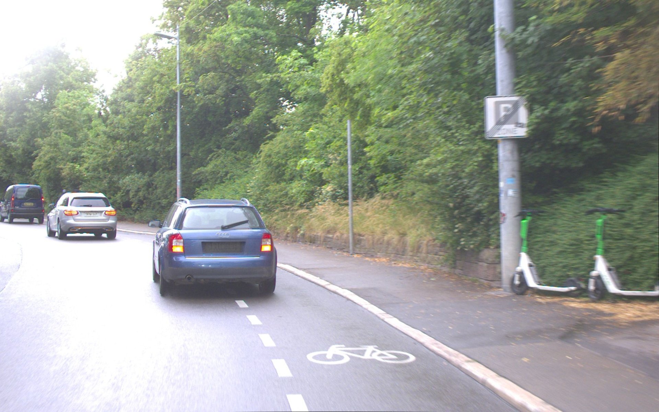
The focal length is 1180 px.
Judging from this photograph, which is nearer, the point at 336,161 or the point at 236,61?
the point at 336,161

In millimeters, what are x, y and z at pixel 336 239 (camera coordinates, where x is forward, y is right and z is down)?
(29337, 228, 931)

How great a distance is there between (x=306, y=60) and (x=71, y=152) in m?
25.6

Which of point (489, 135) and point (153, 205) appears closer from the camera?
point (489, 135)

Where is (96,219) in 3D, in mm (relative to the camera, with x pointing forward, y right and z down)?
(35742, -7000, 524)

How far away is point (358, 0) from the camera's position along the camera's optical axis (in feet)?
132

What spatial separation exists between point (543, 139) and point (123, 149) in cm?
4383

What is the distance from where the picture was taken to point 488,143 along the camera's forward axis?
1697 cm

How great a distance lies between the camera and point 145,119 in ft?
174

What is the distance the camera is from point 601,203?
15.8 meters

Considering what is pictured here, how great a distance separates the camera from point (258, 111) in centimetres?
4947

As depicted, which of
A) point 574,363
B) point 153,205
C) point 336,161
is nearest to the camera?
point 574,363

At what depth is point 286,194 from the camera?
33457 mm

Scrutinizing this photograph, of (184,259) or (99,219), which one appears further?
(99,219)

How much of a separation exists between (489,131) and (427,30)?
192cm

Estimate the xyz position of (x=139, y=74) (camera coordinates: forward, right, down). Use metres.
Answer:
(57.73, -9.24, -6.20)

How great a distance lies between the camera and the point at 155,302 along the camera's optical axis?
660 inches

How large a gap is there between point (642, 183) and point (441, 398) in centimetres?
742

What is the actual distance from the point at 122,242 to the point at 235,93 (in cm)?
1756

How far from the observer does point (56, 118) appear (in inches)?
2555

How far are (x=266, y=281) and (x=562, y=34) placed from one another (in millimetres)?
5366

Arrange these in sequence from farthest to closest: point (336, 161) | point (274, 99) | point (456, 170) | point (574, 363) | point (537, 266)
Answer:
point (274, 99) → point (336, 161) → point (456, 170) → point (537, 266) → point (574, 363)

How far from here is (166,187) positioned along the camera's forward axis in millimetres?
54952
